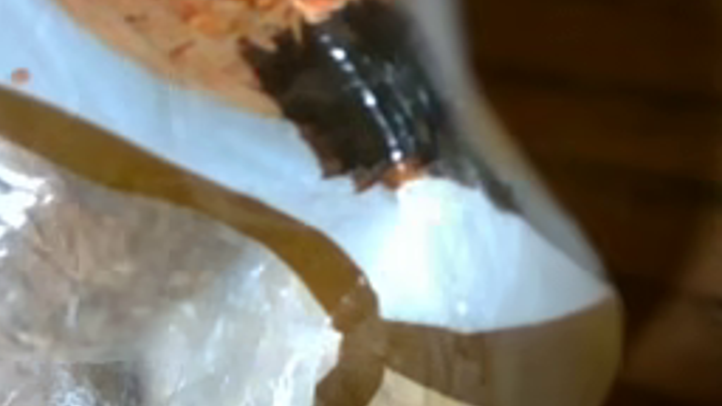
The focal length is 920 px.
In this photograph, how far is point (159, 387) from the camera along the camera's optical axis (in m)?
0.090

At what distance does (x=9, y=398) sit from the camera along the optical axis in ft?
0.327

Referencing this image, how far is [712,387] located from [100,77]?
2.13 inches

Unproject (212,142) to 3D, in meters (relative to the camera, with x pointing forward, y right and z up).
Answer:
(0.076, -0.012, 0.005)

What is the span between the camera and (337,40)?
0.068 meters

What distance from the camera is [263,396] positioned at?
0.277ft

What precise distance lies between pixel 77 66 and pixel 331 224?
0.086 feet

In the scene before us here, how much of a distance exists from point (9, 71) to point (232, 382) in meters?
0.035

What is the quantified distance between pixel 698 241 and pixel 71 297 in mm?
59

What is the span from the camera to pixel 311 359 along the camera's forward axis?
8.1 cm

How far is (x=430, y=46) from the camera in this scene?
0.216 ft

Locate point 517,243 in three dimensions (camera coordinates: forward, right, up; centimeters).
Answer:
(6.7, 1.1, -0.3)

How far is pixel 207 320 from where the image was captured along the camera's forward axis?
3.34 inches

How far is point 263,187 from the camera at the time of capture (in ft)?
0.248

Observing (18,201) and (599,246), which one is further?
(18,201)

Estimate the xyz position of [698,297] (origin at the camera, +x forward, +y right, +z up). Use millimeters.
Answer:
(62, 23, -6)

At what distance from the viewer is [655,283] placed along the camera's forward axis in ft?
0.209

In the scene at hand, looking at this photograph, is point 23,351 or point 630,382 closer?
point 630,382

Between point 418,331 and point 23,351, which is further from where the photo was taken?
point 23,351

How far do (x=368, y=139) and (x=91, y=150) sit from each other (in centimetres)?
2.8

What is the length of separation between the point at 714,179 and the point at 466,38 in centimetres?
1.9
